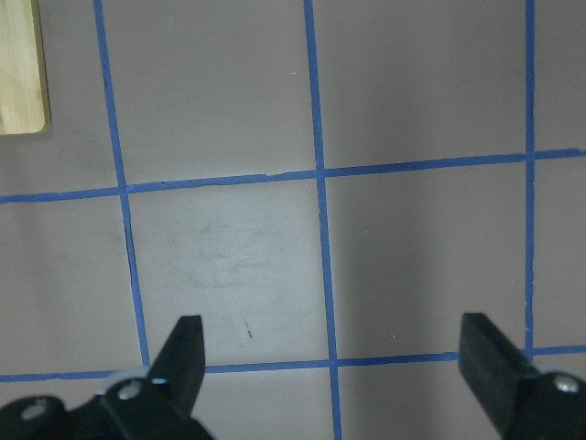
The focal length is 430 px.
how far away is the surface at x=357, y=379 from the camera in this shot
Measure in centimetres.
53.4 centimetres
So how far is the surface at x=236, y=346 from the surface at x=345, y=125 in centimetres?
30.0 centimetres
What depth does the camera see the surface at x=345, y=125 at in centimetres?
48.7 centimetres
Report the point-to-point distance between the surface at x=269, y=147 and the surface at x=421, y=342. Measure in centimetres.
29.8 centimetres
